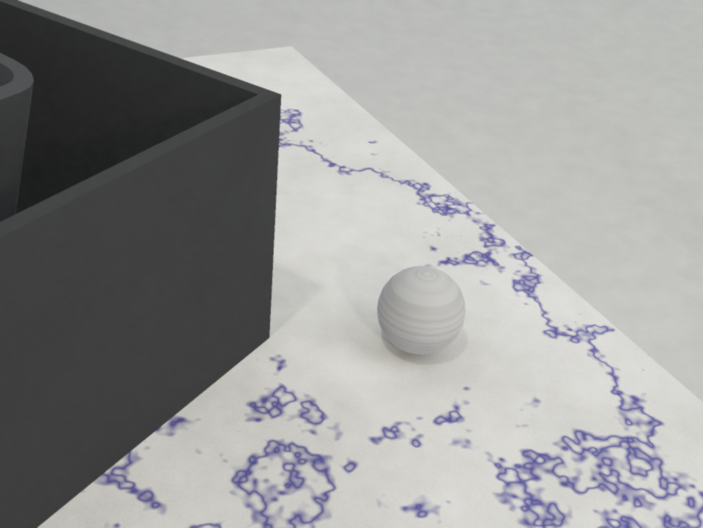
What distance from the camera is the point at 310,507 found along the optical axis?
34.5cm

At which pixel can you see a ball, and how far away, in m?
[421, 309], 0.400 m

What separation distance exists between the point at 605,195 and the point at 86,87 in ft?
6.509

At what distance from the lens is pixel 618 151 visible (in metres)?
2.460

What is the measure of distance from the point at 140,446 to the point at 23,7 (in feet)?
0.657

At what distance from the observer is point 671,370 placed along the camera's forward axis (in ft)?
5.609

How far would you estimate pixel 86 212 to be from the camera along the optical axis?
0.288 metres

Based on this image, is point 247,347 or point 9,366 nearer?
point 9,366

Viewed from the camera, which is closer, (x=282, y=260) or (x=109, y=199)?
(x=109, y=199)

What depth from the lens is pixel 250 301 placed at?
39.7 centimetres

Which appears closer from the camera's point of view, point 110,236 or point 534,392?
point 110,236

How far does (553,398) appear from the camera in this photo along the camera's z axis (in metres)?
0.408

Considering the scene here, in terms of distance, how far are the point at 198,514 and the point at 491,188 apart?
194.9 centimetres

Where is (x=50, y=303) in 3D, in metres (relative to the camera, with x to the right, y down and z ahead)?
(-0.094, 0.012, 0.290)

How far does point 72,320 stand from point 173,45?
262.2cm

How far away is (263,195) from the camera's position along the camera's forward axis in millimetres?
375

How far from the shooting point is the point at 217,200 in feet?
1.142

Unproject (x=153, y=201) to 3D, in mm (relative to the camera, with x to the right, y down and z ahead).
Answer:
(-67, -21, 315)
